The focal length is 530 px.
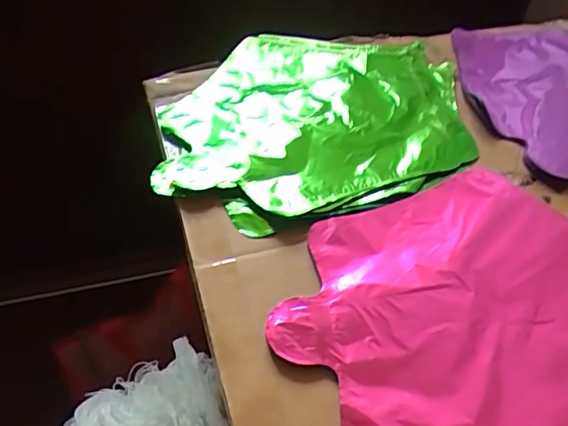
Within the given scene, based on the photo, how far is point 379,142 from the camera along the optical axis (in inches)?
17.71

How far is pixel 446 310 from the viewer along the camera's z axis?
33.0 cm

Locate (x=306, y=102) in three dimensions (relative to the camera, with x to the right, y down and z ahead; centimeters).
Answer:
(2.0, -9.9, 47.4)

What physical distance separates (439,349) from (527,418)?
5.7 cm

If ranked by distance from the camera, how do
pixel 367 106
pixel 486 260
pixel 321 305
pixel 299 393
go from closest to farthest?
pixel 299 393 → pixel 321 305 → pixel 486 260 → pixel 367 106

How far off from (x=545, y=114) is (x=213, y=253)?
1.121 feet

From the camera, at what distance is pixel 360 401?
0.939 feet

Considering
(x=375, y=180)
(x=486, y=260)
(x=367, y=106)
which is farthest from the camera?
(x=367, y=106)

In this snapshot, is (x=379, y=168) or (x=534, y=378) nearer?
(x=534, y=378)

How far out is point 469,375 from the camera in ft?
0.992

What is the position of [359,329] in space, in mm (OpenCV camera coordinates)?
(45, 69, 317)

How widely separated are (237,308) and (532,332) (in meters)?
0.182

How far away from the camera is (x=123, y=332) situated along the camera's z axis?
73.1 cm

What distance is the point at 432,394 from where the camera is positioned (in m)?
0.292

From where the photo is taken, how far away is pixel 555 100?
51.0cm

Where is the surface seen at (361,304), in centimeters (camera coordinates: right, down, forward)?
(4.8, 5.7, 32.9)

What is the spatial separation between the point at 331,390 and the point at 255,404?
4.3 cm

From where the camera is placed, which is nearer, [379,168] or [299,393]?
[299,393]

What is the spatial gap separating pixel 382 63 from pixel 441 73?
60mm

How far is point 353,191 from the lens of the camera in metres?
0.401

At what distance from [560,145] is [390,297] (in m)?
0.238

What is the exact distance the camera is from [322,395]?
0.960 feet

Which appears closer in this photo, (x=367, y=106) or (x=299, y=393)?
(x=299, y=393)
